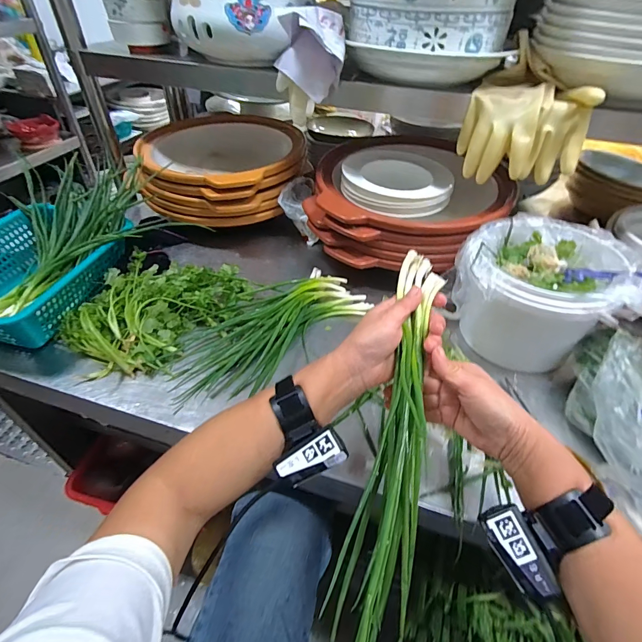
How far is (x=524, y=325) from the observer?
19.30 inches

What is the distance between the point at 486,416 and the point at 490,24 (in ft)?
1.82

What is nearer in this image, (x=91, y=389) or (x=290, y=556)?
(x=290, y=556)

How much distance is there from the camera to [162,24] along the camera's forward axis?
69.8 centimetres

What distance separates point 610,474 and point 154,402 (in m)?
0.56

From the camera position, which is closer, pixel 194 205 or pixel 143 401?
pixel 143 401

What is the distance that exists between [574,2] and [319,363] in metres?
0.67

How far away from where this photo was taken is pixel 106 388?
50.5cm

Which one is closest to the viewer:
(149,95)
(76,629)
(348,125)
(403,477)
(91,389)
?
(76,629)

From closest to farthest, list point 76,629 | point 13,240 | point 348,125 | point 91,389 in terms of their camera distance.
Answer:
point 76,629
point 91,389
point 13,240
point 348,125

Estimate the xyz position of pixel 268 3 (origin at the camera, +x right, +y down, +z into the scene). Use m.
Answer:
(-0.080, -0.486, 0.553)

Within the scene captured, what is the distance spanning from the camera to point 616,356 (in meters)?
0.46

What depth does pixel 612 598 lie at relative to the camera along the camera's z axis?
0.878ft

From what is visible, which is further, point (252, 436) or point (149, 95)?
point (149, 95)

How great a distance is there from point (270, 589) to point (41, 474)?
4.141 ft

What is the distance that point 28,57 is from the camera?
5.850 feet

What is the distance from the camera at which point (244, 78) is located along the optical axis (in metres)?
1.11

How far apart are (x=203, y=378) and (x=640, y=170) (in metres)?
1.18

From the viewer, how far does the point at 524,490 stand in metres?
0.33

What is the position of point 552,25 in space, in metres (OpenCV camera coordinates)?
(0.362, -0.461, 0.563)

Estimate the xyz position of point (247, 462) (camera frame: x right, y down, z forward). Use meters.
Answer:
(-0.072, 0.140, 0.357)

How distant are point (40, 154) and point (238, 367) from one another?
68.27 inches

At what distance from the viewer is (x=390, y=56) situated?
0.55 m
